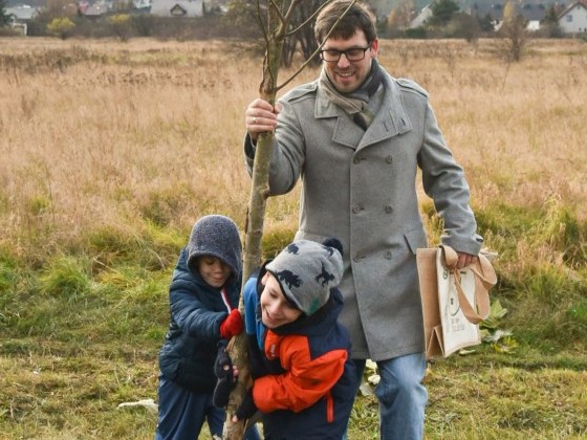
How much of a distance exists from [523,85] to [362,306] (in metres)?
14.4

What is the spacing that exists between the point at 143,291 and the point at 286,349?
374 centimetres

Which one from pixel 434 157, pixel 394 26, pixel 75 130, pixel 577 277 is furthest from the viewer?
pixel 394 26

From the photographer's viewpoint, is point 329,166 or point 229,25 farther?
point 229,25

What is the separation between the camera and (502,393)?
5.35 meters

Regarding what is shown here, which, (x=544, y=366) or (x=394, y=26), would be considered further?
(x=394, y=26)

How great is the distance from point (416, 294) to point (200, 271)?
0.70m

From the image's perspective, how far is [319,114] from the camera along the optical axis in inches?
136

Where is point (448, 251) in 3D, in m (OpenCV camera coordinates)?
(0.49, 0.10, 3.49)

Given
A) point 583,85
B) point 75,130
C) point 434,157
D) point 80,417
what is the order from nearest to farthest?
1. point 434,157
2. point 80,417
3. point 75,130
4. point 583,85

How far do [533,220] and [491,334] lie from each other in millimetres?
1842

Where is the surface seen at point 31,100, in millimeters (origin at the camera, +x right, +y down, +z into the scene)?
(-3326, -1526, 13930)

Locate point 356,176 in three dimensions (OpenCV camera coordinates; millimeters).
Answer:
(199, -137, 3456)

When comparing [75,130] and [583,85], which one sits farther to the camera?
[583,85]

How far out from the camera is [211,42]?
3687 centimetres

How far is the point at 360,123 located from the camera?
136 inches

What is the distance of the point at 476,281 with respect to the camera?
3699 millimetres

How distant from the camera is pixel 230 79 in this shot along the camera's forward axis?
56.9 ft

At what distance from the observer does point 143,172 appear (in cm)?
956

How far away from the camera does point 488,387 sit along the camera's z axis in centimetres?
540

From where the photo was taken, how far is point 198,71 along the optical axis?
19665mm

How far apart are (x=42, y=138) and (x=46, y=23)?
168ft

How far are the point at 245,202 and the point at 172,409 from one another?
4537 millimetres
